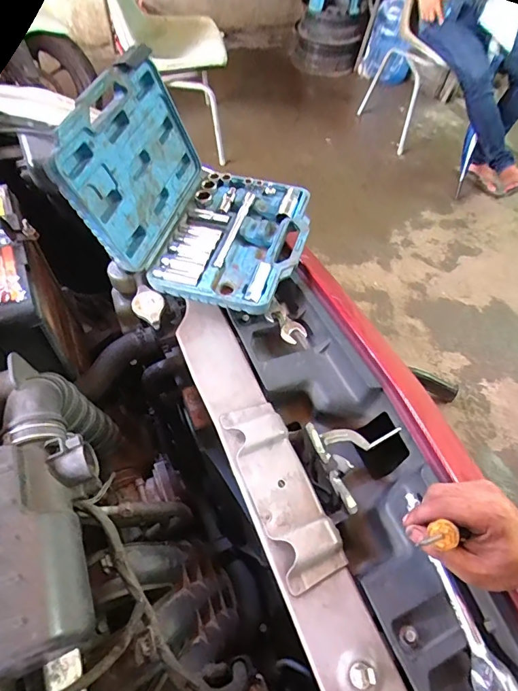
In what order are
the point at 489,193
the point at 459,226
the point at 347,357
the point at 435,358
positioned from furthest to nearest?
the point at 489,193 > the point at 459,226 > the point at 435,358 > the point at 347,357

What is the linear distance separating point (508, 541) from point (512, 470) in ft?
3.622

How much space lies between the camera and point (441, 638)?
41.1 centimetres

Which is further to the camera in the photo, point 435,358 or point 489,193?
point 489,193

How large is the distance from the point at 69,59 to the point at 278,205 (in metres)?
1.507

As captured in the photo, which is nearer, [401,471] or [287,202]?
[401,471]

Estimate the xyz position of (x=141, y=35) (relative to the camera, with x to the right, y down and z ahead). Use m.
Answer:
(-0.458, -1.205, 1.690)

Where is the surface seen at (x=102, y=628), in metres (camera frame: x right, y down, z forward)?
(-0.168, 0.304, 0.468)

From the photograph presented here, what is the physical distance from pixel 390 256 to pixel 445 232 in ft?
0.970

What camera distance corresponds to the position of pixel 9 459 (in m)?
0.381

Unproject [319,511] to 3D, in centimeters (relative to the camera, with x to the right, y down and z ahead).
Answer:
(6.2, 17.2, 45.1)

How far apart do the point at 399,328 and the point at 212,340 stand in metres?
1.132

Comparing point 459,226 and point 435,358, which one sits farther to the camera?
point 459,226

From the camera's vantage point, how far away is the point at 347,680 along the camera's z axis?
375 mm

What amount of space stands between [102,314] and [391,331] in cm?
103.1

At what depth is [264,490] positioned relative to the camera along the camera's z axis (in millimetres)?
461

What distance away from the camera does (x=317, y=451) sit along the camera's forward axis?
491mm

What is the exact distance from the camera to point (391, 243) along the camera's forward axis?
5.854ft

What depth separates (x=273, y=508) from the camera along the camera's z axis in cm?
45.0

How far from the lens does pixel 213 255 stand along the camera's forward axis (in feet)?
1.970

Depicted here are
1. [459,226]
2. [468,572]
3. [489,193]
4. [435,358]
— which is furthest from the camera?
[489,193]

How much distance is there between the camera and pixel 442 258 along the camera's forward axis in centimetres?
177.2

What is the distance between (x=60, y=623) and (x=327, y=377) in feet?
1.221
